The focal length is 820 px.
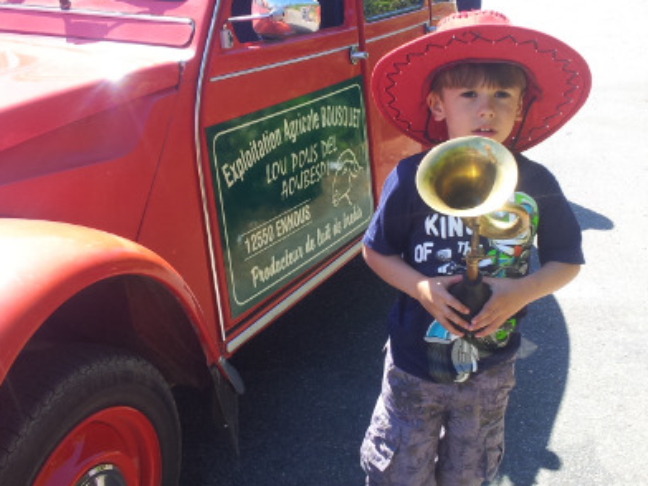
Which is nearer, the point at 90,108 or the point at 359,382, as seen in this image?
the point at 90,108

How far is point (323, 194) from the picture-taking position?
10.1ft

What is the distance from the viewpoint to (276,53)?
273 centimetres

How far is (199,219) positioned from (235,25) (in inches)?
25.4

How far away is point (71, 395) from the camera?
5.97 ft

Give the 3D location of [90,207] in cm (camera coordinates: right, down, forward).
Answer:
(-60, -9, 211)

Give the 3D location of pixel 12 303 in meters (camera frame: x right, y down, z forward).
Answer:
(-0.61, 0.12, 1.61)

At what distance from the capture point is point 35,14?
2606 mm

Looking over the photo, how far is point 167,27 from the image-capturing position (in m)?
2.46

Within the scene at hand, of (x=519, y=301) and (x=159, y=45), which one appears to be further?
(x=159, y=45)

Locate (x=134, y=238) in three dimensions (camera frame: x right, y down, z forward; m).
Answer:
(-0.51, -0.01, 2.23)

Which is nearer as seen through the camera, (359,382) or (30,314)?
(30,314)

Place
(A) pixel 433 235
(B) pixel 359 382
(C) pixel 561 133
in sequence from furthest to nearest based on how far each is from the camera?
(C) pixel 561 133 → (B) pixel 359 382 → (A) pixel 433 235

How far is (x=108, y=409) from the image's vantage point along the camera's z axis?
1.96 meters

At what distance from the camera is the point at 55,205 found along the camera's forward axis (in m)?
2.04

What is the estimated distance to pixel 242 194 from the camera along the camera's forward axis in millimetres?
2586

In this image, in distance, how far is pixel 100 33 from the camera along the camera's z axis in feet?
8.22

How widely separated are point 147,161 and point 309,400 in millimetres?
1401

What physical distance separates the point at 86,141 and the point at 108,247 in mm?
383

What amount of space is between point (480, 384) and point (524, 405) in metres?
1.29

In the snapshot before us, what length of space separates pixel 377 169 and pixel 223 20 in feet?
3.85

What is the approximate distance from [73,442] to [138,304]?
43 centimetres

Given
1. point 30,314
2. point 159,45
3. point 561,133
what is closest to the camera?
point 30,314
